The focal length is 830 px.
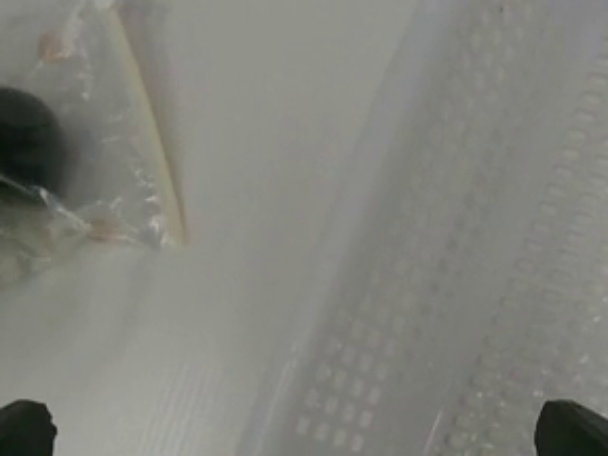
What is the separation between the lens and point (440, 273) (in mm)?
348

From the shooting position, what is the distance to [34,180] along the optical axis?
459 mm

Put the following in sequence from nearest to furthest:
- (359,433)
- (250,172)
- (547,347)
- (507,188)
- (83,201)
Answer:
(359,433)
(547,347)
(507,188)
(250,172)
(83,201)

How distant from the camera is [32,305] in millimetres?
461

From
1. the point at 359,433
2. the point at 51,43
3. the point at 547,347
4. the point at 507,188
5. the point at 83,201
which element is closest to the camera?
the point at 359,433

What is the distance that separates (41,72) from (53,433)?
1.302 feet

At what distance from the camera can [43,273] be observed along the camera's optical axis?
46.5 cm

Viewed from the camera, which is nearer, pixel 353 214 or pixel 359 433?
pixel 353 214

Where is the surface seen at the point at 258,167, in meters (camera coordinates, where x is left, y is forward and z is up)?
(0.024, 0.439, 0.031)

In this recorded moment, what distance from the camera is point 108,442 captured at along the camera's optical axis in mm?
420

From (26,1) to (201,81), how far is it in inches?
5.73

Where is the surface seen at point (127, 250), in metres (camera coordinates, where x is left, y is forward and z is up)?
(0.095, 0.451, -0.013)

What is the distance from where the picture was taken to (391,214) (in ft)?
1.002

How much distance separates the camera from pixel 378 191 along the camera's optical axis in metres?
0.300

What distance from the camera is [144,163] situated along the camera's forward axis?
0.463 meters

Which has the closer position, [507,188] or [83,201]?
[507,188]

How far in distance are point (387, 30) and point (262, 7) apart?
2.96 inches

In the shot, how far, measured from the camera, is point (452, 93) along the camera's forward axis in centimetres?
32.2

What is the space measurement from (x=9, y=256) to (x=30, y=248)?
1.5cm

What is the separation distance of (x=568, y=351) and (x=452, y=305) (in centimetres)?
5.5

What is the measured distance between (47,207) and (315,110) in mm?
162

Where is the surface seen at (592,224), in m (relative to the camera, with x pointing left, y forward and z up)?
(-0.130, 0.373, 0.001)
